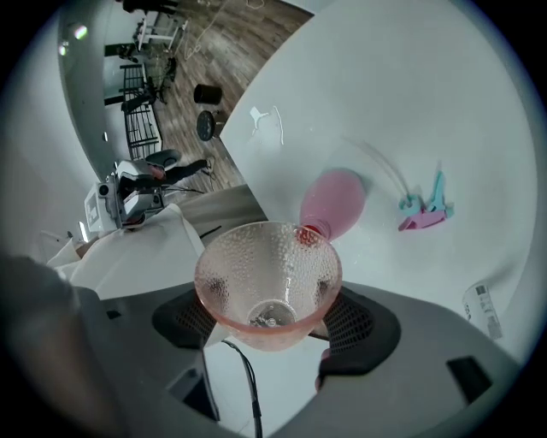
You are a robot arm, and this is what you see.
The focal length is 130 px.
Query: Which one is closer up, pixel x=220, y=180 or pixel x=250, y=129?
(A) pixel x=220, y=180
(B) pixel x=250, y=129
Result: B
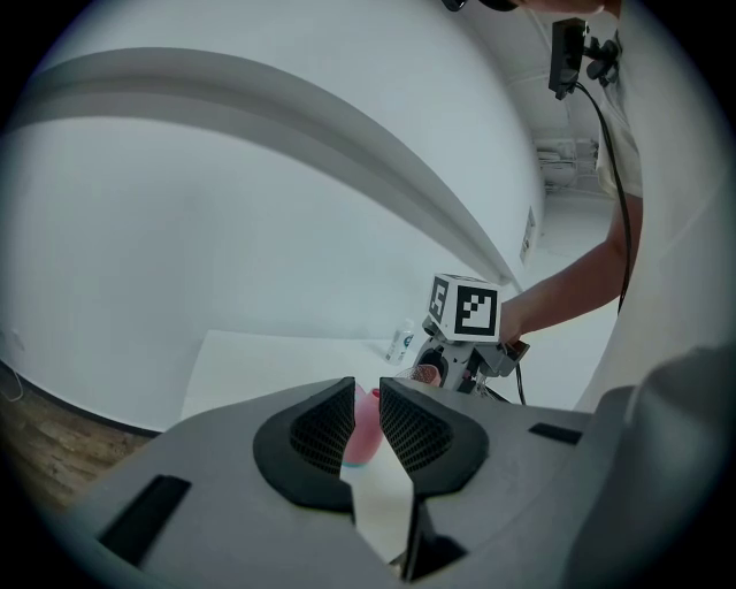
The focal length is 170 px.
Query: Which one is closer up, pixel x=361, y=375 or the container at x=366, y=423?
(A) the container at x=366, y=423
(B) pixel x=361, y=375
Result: A
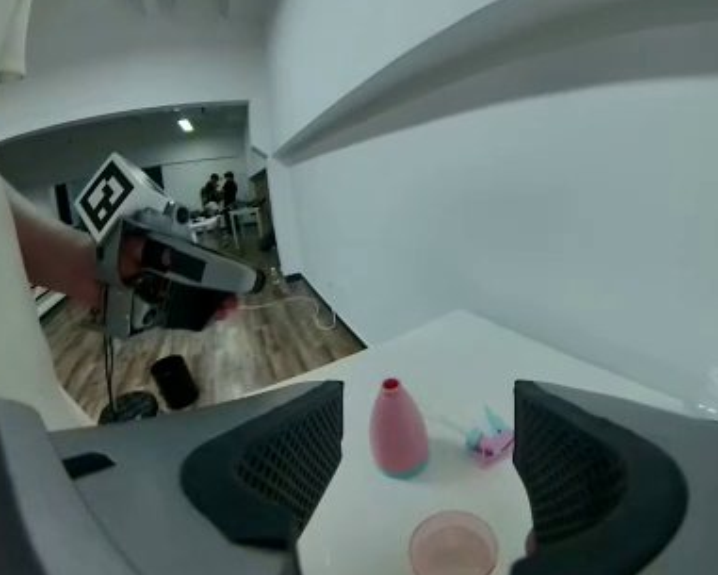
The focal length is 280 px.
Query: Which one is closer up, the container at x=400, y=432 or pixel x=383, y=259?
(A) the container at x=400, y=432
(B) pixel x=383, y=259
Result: A
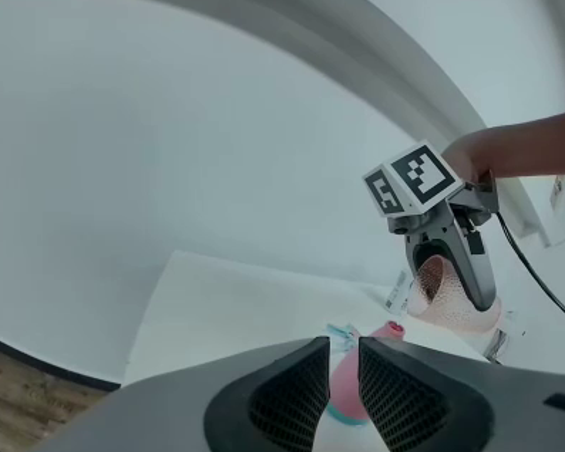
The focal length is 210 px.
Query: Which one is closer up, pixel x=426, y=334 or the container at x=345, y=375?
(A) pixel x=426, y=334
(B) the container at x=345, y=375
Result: B
